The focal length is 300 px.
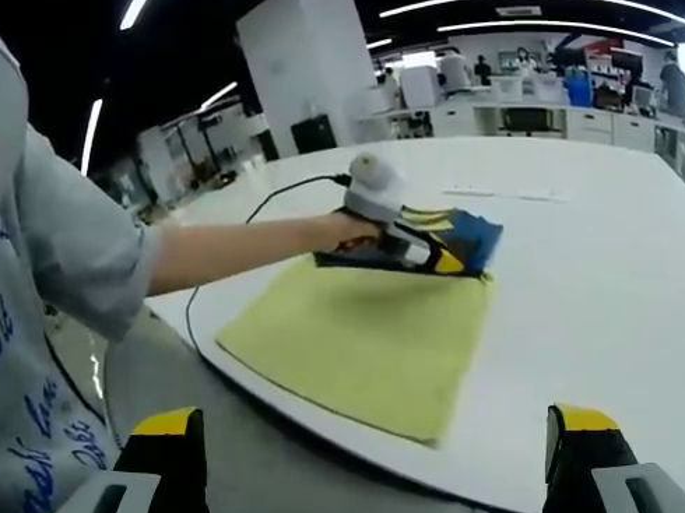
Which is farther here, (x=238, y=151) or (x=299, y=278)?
(x=238, y=151)

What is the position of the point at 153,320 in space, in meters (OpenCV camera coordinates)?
(-0.471, 0.144, 0.610)

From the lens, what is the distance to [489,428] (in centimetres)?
20.9

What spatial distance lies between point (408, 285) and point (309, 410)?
218 mm

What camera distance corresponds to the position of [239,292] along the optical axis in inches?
21.73

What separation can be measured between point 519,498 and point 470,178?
703mm

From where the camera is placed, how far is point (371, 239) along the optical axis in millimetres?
362

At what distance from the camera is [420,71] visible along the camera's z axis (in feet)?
7.08

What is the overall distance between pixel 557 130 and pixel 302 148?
2.76 meters

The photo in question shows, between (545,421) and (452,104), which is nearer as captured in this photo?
(545,421)

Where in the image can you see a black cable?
(269, 200)

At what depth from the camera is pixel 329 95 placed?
2.70 metres

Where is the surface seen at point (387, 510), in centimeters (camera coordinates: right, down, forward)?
(3.3, 22.0, 18.4)

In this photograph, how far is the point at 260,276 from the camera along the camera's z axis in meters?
0.58

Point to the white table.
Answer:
(632,295)

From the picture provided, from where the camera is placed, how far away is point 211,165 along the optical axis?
6.24 metres

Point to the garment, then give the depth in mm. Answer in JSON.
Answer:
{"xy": [470, 234], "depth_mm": 466}

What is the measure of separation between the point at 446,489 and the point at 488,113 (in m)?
2.99

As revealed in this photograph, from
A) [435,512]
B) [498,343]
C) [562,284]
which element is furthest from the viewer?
[562,284]

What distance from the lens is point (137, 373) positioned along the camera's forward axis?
18.15 inches

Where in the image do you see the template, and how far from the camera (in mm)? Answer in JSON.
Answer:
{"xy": [368, 340], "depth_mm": 350}
